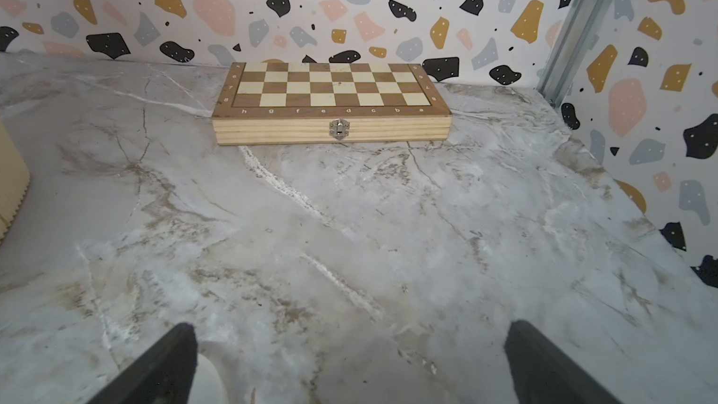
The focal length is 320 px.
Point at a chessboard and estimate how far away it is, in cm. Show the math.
Position in the image: (282, 103)
Edges: (216, 103), (443, 100)
Span in pixels = √((443 − 216)² + (103 − 100)²) = 227 px
True span ≈ 23.6 cm
Depth = focal length × true span / span in pixels = 320 × 23.6 / 227 = 33.3 cm
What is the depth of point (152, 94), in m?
0.38
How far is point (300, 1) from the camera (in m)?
0.43
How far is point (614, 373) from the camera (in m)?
0.18
